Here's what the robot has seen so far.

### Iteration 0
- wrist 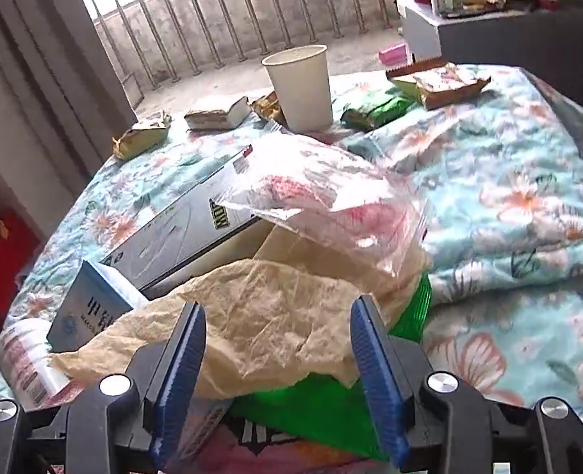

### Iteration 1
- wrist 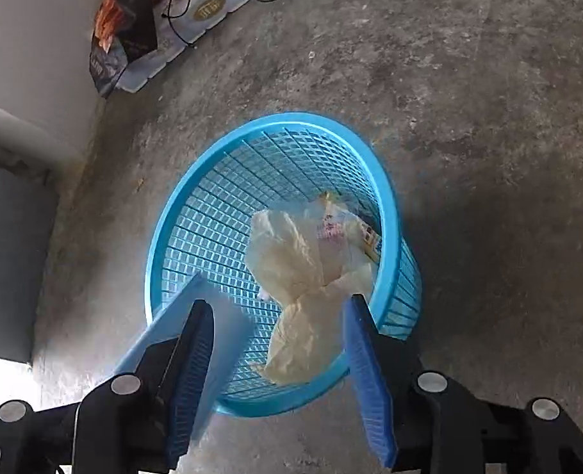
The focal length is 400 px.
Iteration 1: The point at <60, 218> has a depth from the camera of 1.062 meters.
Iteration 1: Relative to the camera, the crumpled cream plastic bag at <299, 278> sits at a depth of 0.379 meters.
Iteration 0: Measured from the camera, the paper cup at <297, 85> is 0.393 meters away.
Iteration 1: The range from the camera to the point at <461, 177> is 0.441 meters.
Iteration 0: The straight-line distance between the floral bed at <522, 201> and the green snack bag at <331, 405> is 0.213 meters.
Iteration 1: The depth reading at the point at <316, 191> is 0.425 meters.
